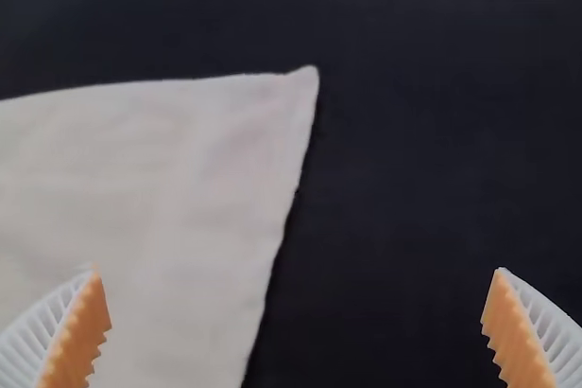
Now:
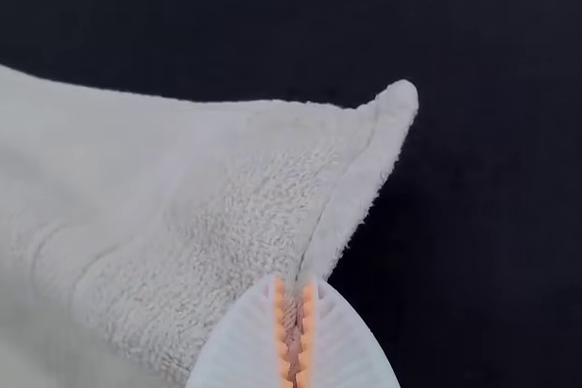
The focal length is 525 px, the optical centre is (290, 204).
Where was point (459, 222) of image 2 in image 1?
[322, 161]
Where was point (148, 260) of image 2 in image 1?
[139, 224]
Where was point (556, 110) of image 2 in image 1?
[380, 86]
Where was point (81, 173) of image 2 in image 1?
[81, 190]
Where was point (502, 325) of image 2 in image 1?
[360, 208]
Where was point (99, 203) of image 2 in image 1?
[98, 204]
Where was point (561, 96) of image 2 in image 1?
[383, 77]
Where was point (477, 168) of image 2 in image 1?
[329, 131]
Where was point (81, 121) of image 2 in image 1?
[73, 161]
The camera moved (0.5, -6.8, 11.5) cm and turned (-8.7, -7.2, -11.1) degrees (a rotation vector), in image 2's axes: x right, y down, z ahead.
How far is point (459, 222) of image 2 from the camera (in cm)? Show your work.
Same point in image 1: (322, 161)
Lens distortion: too large to triangulate
Depth by eye: about 17.6 cm
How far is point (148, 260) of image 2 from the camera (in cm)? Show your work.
Same point in image 1: (139, 224)
Lens distortion: too large to triangulate
Depth by eye: about 18.8 cm
